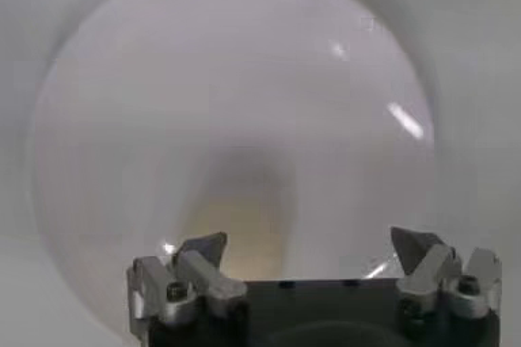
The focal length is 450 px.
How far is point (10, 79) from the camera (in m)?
0.351
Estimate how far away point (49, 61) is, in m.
0.356
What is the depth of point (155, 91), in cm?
35.8
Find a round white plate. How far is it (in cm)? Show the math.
Position in the image: (234, 118)
Opposite edges: (35, 176), (419, 88)
Apparent size = sqrt((419 - 35)^2 + (176 - 88)^2) = 394 px
True size ≈ 31.1 cm
Distance from the camera = focal length * true size / apparent size = 450 * 31.1 / 394 = 35.5 cm
